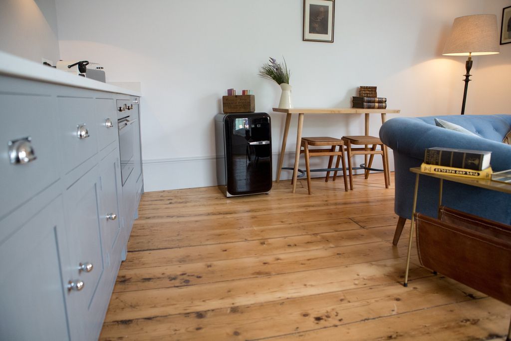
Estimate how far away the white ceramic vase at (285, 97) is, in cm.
317.8
